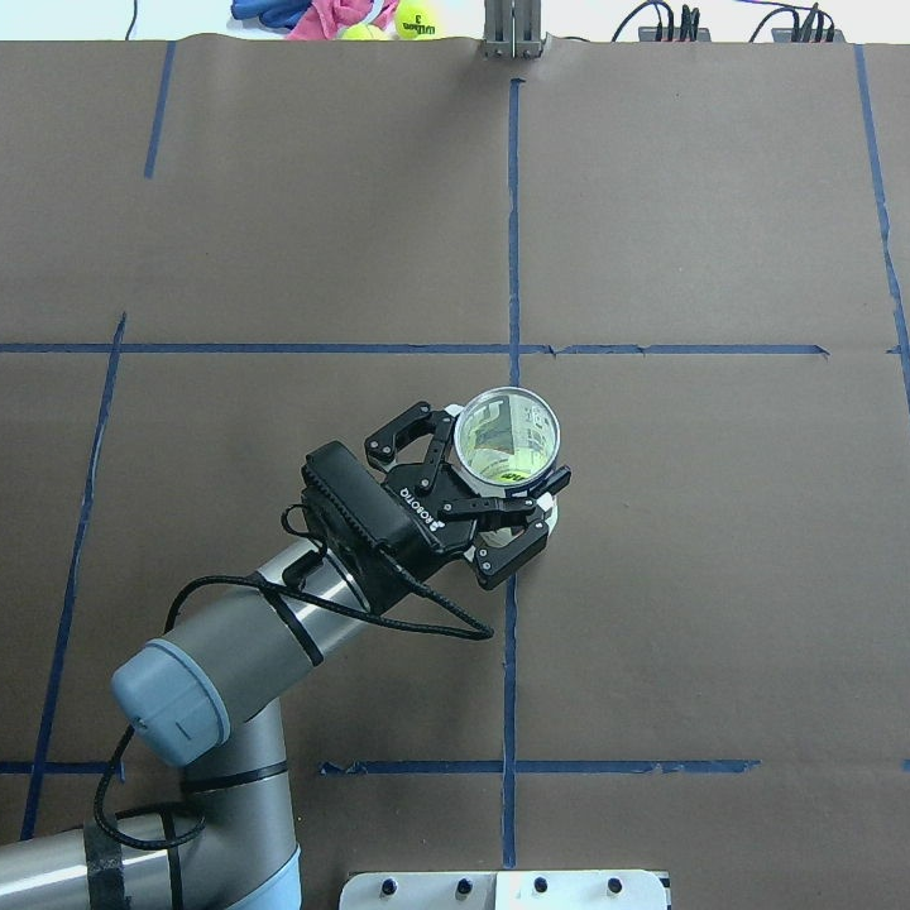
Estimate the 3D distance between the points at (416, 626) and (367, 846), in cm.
18.4
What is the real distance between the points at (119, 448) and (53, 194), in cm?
32.2
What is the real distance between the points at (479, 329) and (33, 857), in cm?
57.7
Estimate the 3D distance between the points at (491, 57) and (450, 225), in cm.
23.1
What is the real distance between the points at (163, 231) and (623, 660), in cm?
65.1
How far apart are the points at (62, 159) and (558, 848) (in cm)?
88.3
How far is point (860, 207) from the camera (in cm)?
96.8
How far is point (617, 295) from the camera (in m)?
0.923
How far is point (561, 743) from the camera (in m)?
0.763
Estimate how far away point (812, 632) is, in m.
0.799
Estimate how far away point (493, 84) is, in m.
1.019
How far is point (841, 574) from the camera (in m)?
0.821
